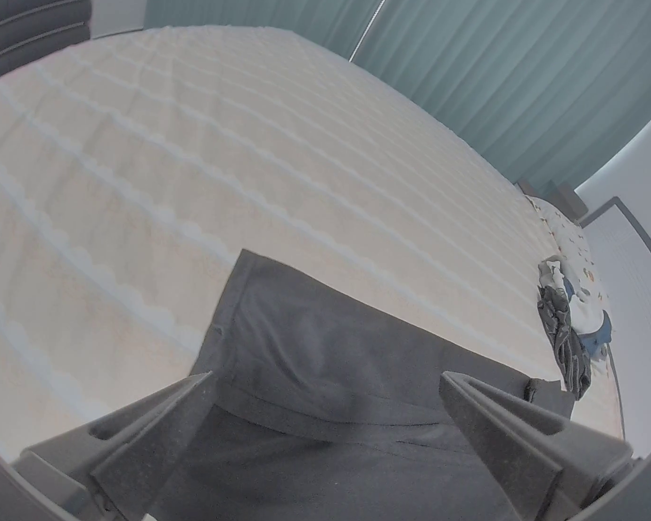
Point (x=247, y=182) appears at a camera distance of 0.258 m.
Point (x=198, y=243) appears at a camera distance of 0.196 m.
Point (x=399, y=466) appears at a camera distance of 0.152 m.
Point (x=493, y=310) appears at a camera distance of 0.349 m.
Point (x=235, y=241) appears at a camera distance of 0.214 m.
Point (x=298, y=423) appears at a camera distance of 0.144 m.
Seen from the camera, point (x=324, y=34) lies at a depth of 1.106 m.
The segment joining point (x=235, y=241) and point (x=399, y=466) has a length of 0.236 m.
